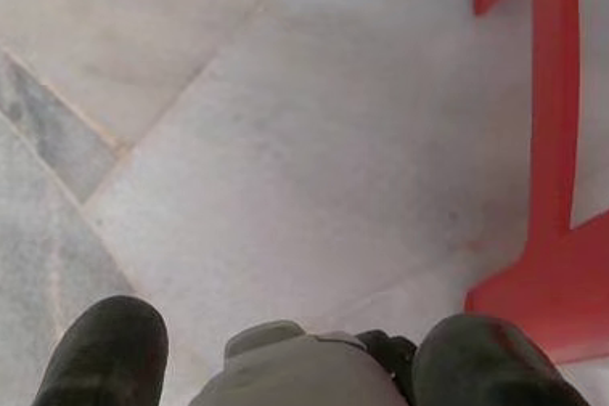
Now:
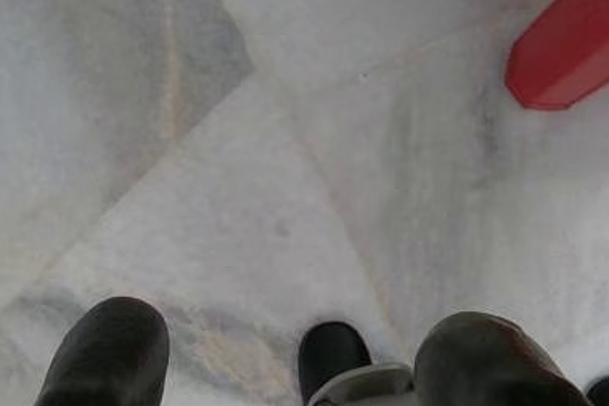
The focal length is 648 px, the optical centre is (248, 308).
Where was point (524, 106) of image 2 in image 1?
hidden
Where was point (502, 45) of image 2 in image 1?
[456, 294]
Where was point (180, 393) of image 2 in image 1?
out of view
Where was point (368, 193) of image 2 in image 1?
out of view
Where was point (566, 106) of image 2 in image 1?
hidden
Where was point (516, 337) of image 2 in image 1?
on the gripper
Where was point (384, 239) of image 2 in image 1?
out of view
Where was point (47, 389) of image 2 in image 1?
on the gripper
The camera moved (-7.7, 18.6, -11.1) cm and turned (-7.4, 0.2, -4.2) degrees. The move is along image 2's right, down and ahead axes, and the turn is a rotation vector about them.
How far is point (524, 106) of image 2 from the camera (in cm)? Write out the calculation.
In image 1: hidden, so can't triangulate
Depth ≈ 60.0 cm
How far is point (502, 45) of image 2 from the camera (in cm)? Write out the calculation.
In image 1: (456, 294)
Lens distortion: small
With the camera's turn undone = (456, 294) rotated by (7.4, -0.2, 4.2) degrees = (459, 225)
Shift in y = 225 − 45 = 180 px
Pixels from centre = 225 − 308 = -83 px
Depth = (focal length × move down − pixels from centre × move ahead) / shift = (648 × 18.6 − (-83) × (-11.1)) / 180 = (12052.8 − 921.3) / 180 = 11131.5 / 180 = 61.8 cm
